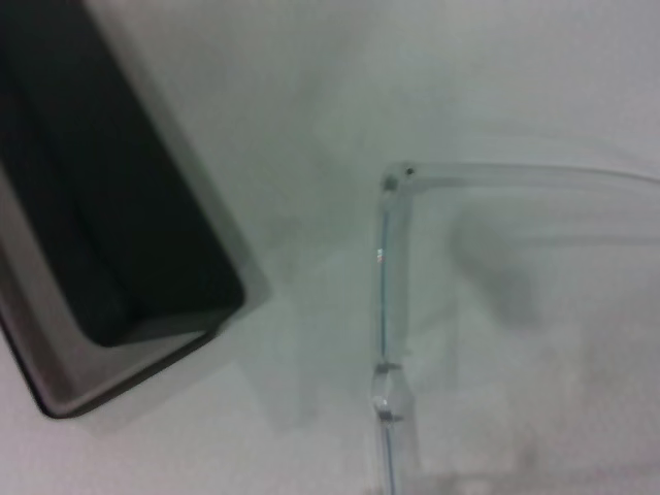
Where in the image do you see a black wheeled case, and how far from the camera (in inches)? No black wheeled case visible.
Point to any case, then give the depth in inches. (104, 237), 6.6 inches
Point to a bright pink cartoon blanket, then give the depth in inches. Bright pink cartoon blanket not visible.
